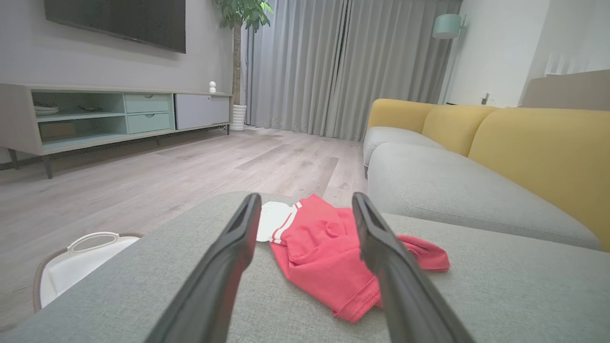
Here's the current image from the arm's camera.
1. How far off is pixel [132, 115] from whoever took this picture, in cm?
Approximately 165.5 centimetres
2. How far is pixel [424, 37] from me, looking through this camera, in cm?
Approximately 308.3 centimetres
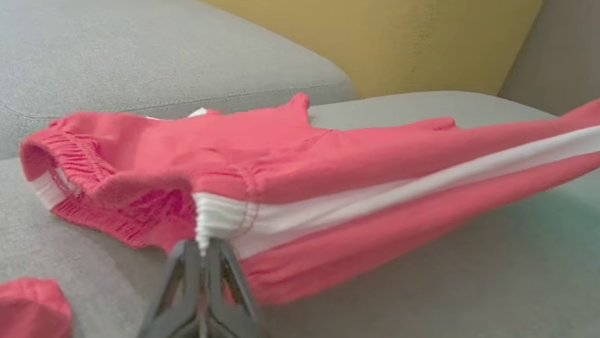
3. How far off is pixel [586, 59] from whoever took this picture, in cm?
Approximately 83.8 centimetres
4. How far is pixel [505, 54] from me, looking through this camera, in cm?
Approximately 85.5 centimetres
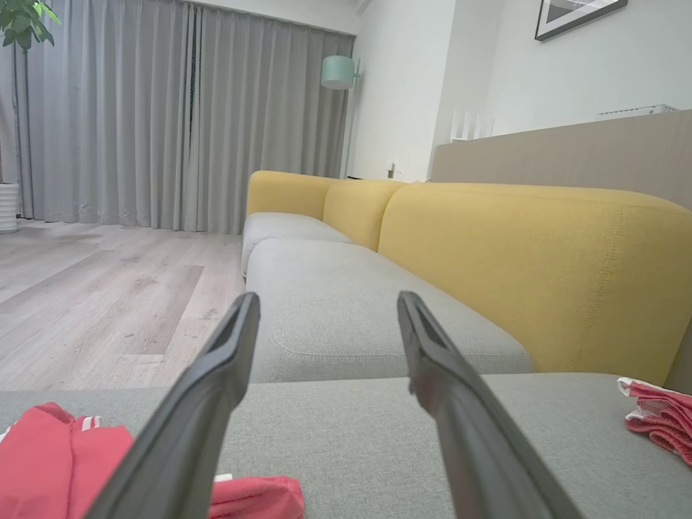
5. How far off is pixel [121, 234] from whoever took this picture, in cm?
Approximately 285.4 centimetres
6. How far is pixel [305, 161] from me, looking through this camera, in cm?
Approximately 360.2 centimetres
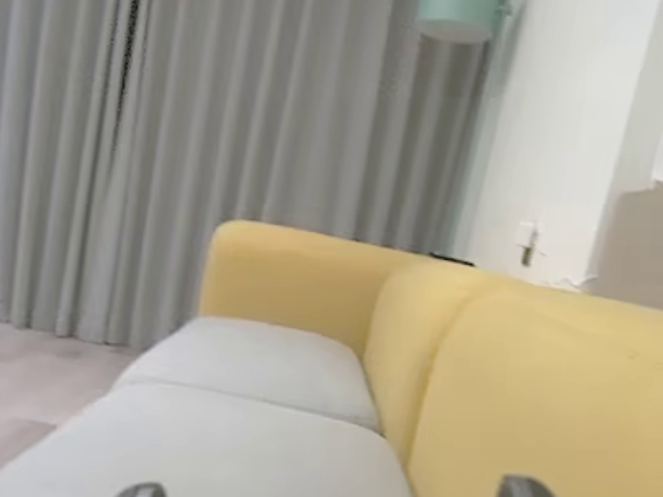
7. How far off is pixel [125, 401] from whoever took this picture, in cm?
Approximately 129.3 centimetres
8. How far is pixel [154, 139] from me, looking through this camera, in cm?
Approximately 359.7 centimetres
